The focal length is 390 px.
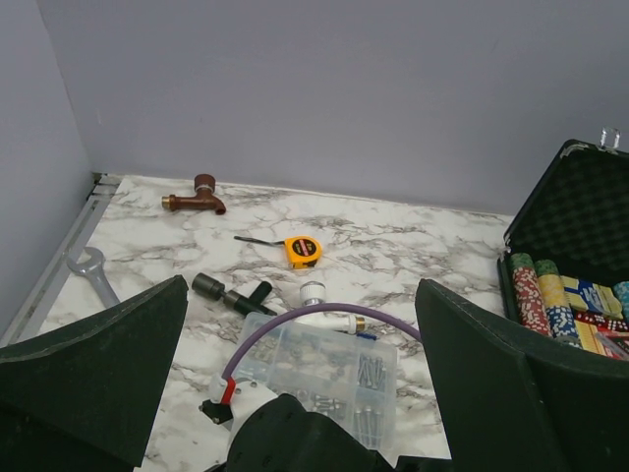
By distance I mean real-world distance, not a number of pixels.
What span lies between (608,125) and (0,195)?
95.7cm

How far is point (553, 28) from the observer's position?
22.14 inches

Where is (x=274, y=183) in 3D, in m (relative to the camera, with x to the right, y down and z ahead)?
(-0.084, -0.113, 0.761)

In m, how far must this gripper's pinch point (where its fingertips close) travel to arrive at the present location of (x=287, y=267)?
0.477

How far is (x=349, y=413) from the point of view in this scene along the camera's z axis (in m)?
0.465

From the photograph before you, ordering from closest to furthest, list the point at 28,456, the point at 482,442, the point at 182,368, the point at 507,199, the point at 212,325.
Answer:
the point at 28,456 < the point at 482,442 < the point at 182,368 < the point at 212,325 < the point at 507,199

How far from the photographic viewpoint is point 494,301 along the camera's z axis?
0.641m

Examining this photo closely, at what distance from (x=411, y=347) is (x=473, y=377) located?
0.481 m

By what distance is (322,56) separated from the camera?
1.935 ft

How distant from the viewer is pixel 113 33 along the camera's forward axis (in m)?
0.563

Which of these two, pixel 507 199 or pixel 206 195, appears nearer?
pixel 206 195

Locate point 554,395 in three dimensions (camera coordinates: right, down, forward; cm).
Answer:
(4.0, 2.6, 6.4)

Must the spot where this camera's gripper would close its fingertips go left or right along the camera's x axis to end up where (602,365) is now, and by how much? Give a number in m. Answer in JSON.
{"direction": "right", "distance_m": 0.056}

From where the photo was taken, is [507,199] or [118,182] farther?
[507,199]

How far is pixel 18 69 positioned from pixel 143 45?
166 millimetres

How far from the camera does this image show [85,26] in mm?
555

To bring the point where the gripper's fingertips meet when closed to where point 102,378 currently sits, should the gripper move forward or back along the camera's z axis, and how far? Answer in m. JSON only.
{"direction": "back", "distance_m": 0.057}

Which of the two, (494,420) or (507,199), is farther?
(507,199)

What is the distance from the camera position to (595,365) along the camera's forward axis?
66mm

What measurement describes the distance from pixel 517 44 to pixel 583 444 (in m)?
0.667

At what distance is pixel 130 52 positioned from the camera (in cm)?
58.1

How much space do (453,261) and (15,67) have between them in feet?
2.367

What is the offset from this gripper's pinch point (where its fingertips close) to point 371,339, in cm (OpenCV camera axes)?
(7.7, 11.0, 35.2)

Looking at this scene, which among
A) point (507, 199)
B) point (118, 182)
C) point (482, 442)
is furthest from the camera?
point (507, 199)

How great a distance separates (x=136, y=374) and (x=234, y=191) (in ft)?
2.145

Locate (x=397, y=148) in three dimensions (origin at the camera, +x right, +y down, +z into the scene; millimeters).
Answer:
(148, -169, 708)

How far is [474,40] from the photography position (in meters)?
0.574
